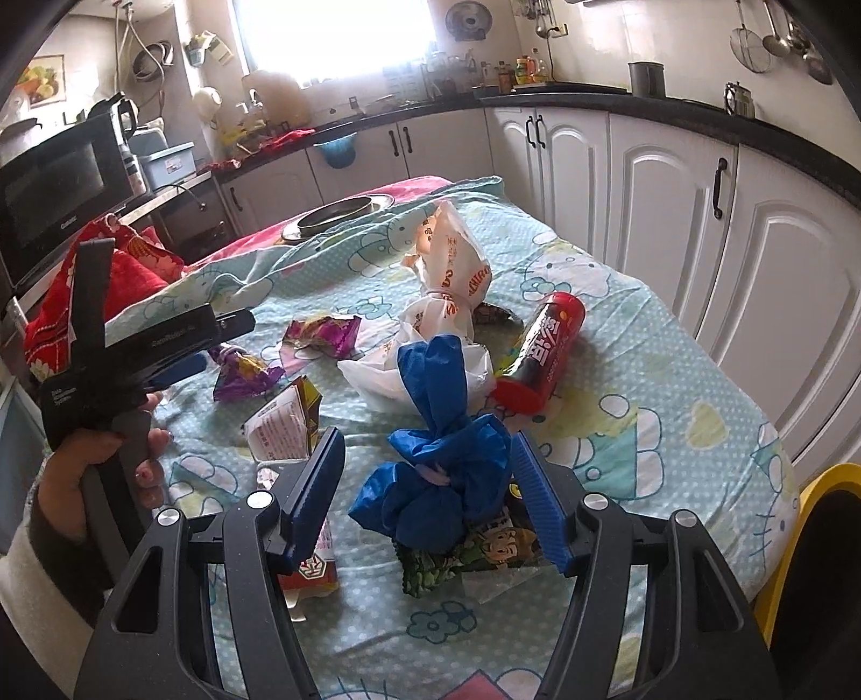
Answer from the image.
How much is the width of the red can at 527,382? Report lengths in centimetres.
around 3.3 centimetres

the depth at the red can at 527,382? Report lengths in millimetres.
around 172 millimetres

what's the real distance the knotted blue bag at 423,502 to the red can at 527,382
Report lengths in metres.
around 0.086 metres

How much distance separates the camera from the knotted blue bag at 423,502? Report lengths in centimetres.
around 12.3 centimetres

